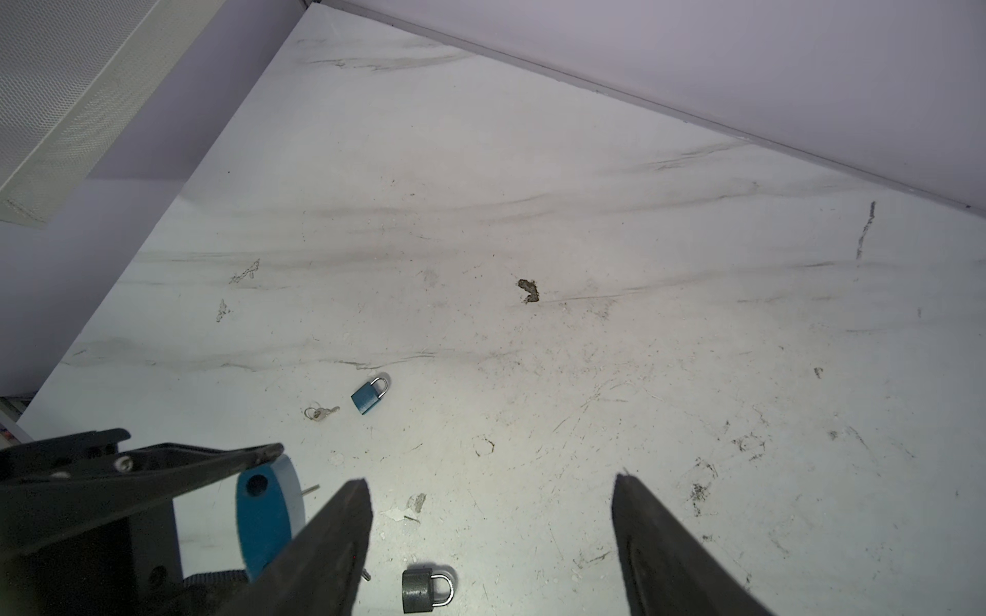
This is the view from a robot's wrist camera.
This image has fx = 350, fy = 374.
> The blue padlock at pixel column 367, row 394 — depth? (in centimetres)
38.9cm
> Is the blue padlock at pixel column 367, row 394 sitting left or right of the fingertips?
left
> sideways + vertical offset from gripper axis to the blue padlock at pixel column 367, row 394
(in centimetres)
left: 13.0cm / down: 17.8cm
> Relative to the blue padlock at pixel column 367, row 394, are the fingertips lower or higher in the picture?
lower
